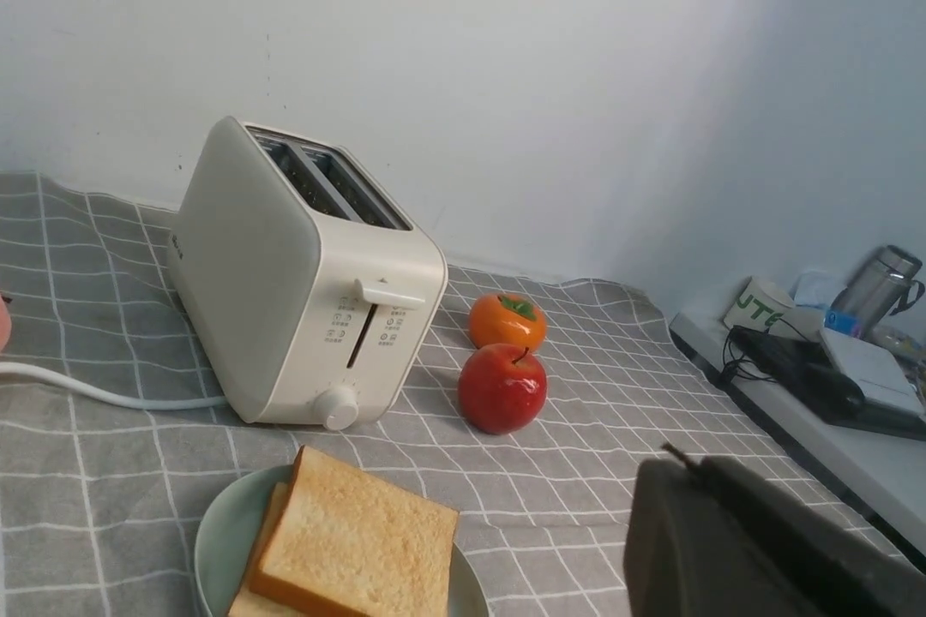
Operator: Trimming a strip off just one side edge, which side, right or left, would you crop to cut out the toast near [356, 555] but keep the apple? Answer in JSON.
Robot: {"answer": "left"}
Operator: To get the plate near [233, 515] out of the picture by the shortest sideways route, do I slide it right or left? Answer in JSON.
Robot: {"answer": "left"}
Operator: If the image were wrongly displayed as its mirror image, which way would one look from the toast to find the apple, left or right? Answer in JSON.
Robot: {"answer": "left"}
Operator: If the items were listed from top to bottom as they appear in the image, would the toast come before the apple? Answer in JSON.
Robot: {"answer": "no"}
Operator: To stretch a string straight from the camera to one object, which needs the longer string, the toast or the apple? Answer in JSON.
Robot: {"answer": "the apple"}
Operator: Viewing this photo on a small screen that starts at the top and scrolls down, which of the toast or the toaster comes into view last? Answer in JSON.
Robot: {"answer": "the toast"}
